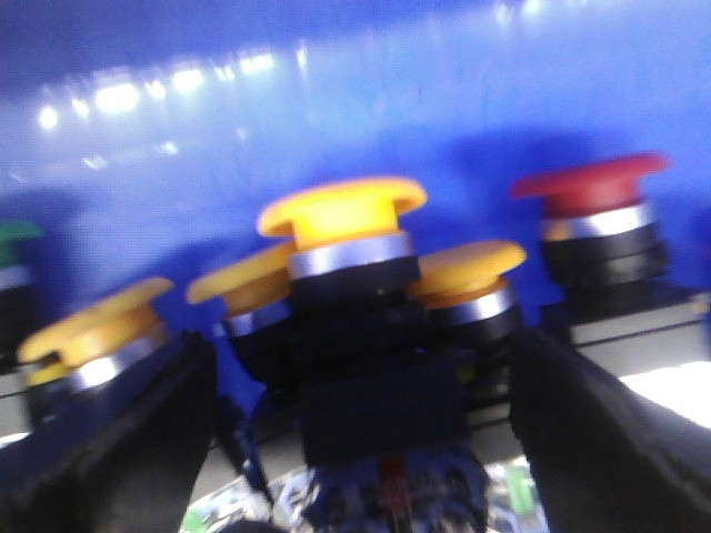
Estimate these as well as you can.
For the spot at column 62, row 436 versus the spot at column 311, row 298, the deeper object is the spot at column 311, row 298.
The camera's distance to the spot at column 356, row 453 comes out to 10.2 cm.
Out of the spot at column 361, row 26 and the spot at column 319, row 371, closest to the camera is the spot at column 319, row 371.
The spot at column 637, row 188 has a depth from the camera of 12.8 cm.
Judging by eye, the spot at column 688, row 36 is 15.4 cm from the camera.
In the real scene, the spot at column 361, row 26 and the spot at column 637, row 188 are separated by 8.5 cm, point to point.
